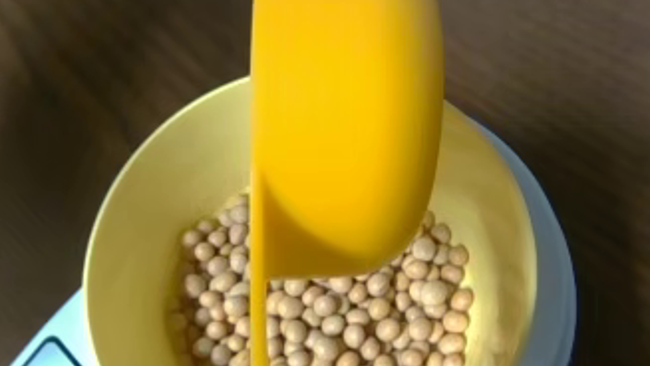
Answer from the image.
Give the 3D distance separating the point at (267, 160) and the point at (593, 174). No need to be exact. They're about 19 centimetres apart.
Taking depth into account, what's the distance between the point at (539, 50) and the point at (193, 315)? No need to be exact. Somewhere around 19 centimetres.
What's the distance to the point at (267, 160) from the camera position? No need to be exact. Maybe 11 centimetres.
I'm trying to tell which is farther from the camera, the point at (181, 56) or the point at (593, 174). It's the point at (181, 56).
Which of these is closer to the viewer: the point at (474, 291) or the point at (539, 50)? The point at (474, 291), I think.
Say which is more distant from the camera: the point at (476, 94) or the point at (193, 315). It's the point at (476, 94).
